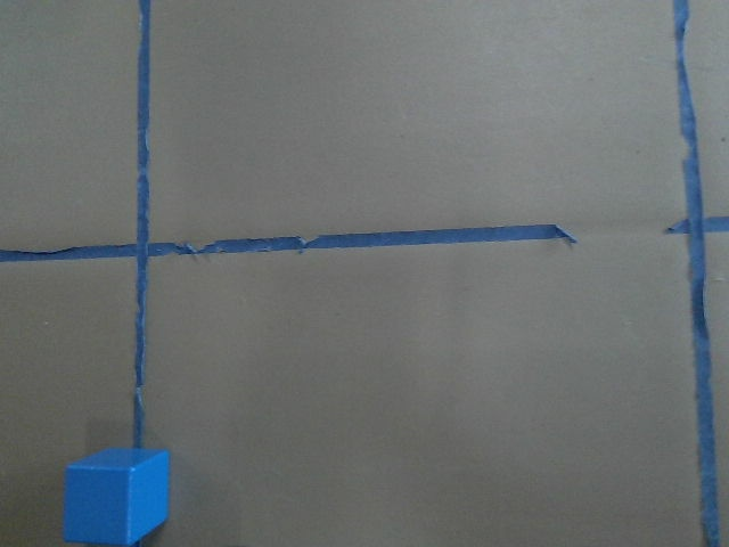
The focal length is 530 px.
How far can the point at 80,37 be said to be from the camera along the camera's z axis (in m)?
0.42

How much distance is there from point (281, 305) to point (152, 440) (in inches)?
5.49

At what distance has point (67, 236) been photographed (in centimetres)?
41.2

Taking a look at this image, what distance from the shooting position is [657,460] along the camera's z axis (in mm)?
342

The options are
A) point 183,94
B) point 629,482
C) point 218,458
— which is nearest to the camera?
point 629,482

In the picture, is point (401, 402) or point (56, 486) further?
point (56, 486)

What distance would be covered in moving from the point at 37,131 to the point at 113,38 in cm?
9.7

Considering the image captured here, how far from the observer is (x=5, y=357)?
0.41 m

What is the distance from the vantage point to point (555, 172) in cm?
36.6

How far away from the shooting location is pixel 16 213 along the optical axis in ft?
1.38

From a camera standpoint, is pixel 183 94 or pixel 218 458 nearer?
pixel 218 458

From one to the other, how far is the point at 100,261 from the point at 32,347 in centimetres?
8.6

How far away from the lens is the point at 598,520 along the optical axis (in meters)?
0.34

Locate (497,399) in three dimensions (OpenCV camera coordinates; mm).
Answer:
(89, 87, 359)

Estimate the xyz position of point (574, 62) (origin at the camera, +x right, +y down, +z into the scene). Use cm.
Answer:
(14.7, -14.8, 37.0)

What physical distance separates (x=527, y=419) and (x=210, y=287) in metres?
0.24

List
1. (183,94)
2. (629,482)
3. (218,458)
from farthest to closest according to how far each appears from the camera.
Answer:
(183,94) → (218,458) → (629,482)

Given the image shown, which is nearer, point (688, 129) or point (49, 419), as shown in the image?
point (688, 129)

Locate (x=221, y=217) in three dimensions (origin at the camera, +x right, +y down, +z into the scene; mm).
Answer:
(-109, -41, 396)

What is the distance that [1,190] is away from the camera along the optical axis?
0.42m

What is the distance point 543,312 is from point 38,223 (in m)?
0.39

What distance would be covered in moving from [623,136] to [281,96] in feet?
0.81

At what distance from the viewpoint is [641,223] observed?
356 mm
